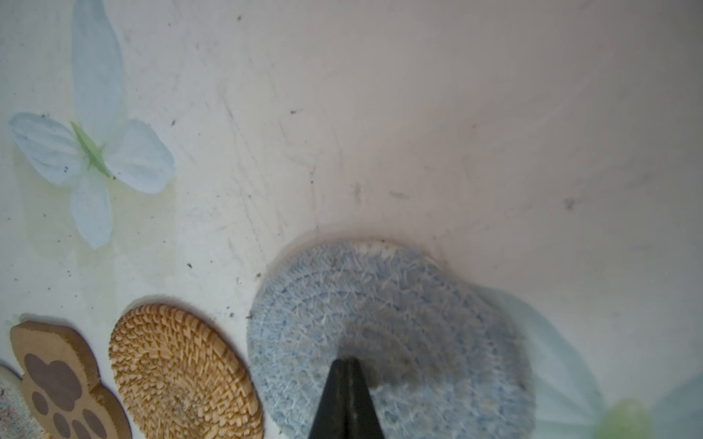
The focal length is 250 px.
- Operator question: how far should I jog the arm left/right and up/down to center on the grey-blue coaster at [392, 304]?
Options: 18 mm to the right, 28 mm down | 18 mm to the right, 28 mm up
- 18 mm to the right, 28 mm up
